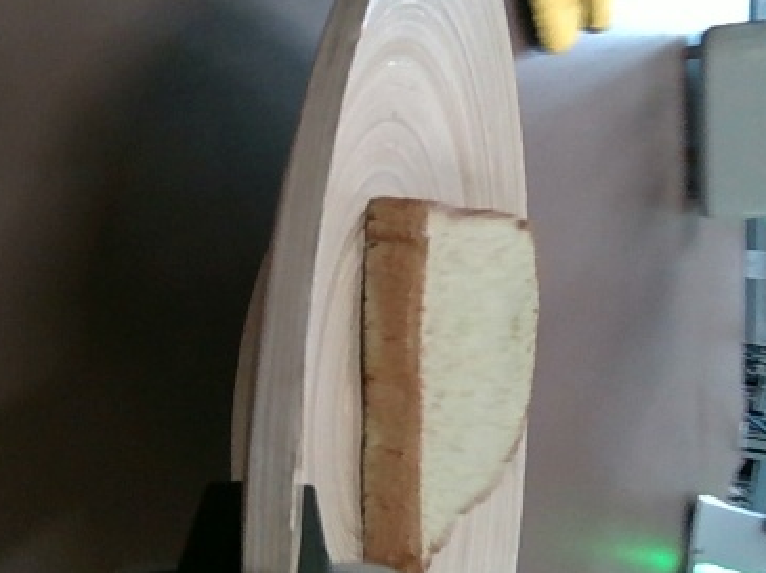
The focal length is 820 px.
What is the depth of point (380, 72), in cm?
22.4
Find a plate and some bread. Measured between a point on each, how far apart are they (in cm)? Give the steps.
Plate: at (433, 57), depth ≈ 25.5 cm
Bread: at (464, 351), depth ≈ 25.4 cm
Offset across the image ≈ 9.2 cm
Depth offset = 25.5 - 25.4 = 0.1 cm
Distance = sqrt(offset across the image^2 + depth offset^2) = sqrt(9.2^2 + 0.1^2) = 9.2 cm
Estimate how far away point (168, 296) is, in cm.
23.9
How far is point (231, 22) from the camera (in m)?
0.262
